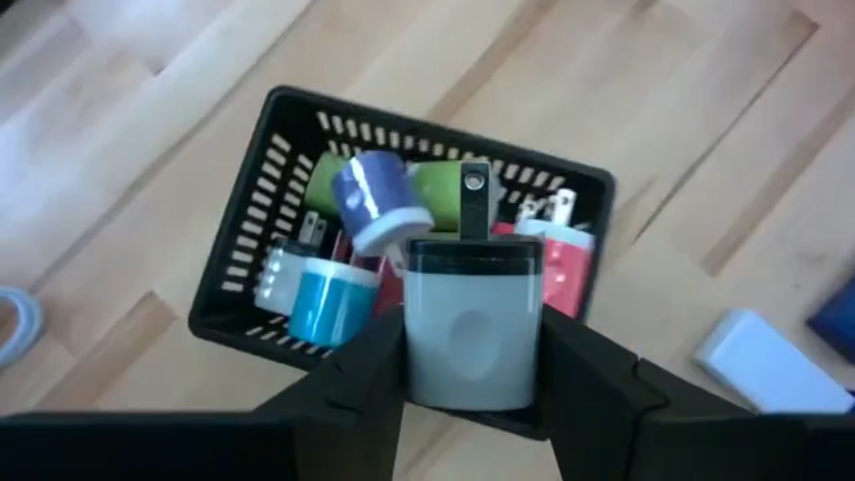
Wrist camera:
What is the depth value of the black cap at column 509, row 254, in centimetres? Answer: Approx. 8.5cm.
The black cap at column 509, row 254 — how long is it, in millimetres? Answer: Approx. 27mm.
